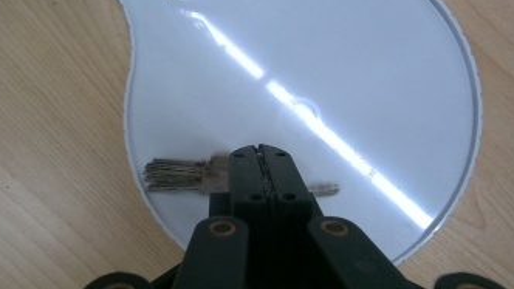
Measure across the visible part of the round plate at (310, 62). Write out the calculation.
Actual size ≈ 17.3 cm
Opposite edges: (126, 115), (479, 115)
Size in pixels = 479 - 126 = 353 px
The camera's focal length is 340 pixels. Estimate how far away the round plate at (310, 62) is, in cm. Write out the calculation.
Depth = focal length * actual size / size in pixels = 340 * 17.3 / 353 = 16.7 cm
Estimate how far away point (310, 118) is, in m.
0.168
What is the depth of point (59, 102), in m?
0.179
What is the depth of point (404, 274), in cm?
17.5
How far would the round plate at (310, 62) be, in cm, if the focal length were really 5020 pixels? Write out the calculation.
Depth = focal length * actual size / size in pixels = 5020 * 17.3 / 353 = 246.0 cm
